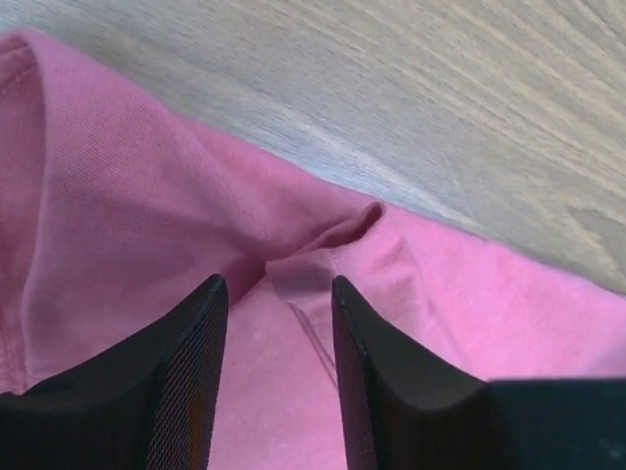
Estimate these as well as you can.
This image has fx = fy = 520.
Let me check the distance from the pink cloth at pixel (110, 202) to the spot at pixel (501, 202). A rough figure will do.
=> ~16 centimeters
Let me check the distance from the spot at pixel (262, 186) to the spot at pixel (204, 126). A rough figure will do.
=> ~3 centimeters
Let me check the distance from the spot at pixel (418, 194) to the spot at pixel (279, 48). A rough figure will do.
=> ~8 centimeters
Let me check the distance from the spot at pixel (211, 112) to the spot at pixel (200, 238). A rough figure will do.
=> ~4 centimeters
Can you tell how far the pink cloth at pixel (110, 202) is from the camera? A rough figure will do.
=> It's about 15 centimeters away.
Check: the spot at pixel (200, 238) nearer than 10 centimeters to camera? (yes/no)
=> no
